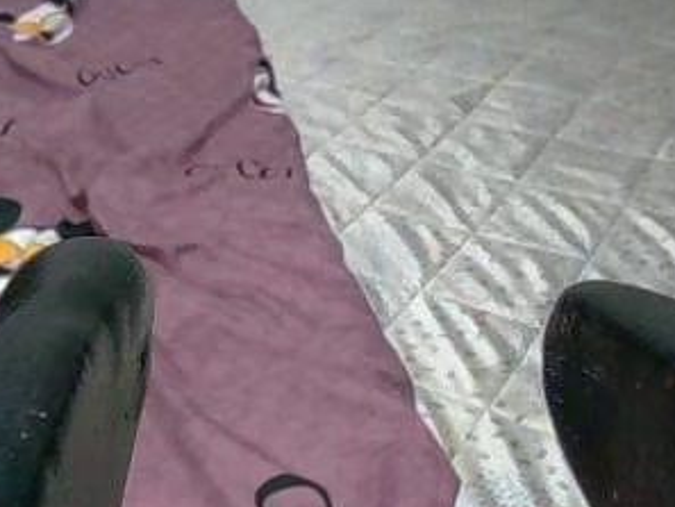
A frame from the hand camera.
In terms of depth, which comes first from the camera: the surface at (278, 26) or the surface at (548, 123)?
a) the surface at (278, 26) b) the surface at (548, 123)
b
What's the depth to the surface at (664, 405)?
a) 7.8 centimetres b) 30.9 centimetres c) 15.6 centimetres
a
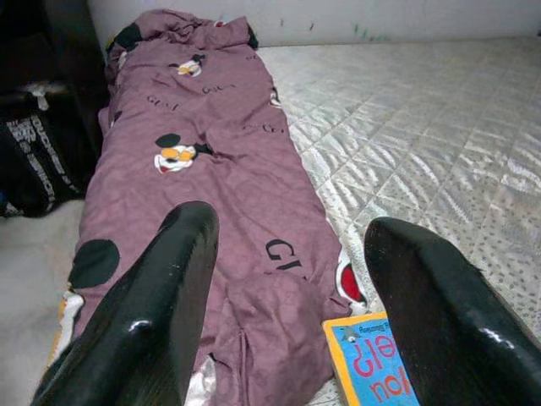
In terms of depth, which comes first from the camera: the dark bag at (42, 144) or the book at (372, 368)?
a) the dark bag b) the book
b
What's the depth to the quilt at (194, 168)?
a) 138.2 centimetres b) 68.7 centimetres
b
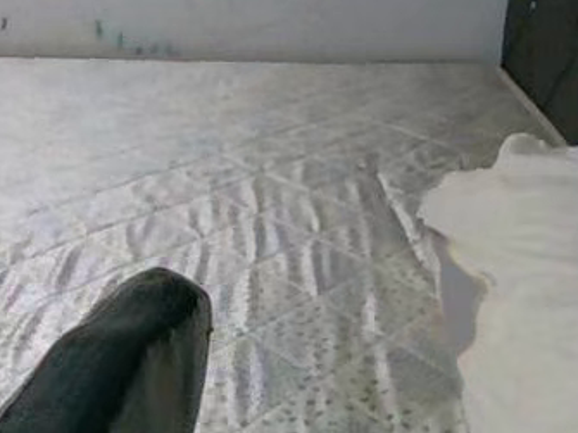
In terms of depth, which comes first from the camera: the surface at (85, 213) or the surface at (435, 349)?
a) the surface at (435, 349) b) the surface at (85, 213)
a
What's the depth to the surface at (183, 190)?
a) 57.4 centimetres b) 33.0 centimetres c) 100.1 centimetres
c
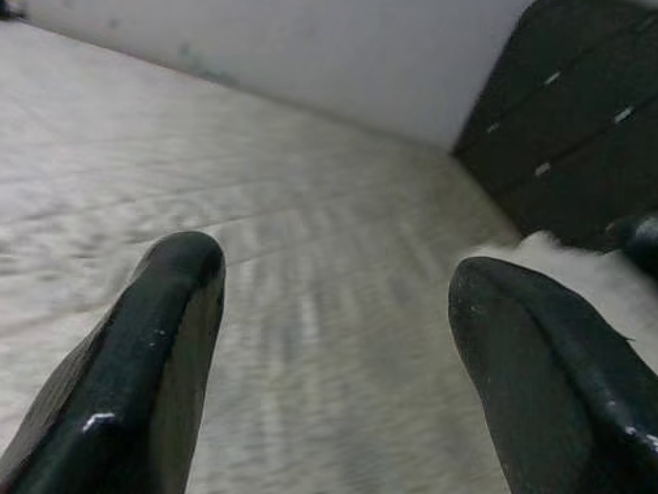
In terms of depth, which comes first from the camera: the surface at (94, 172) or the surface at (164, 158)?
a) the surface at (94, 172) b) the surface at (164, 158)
a
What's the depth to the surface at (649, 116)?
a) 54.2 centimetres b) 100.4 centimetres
b
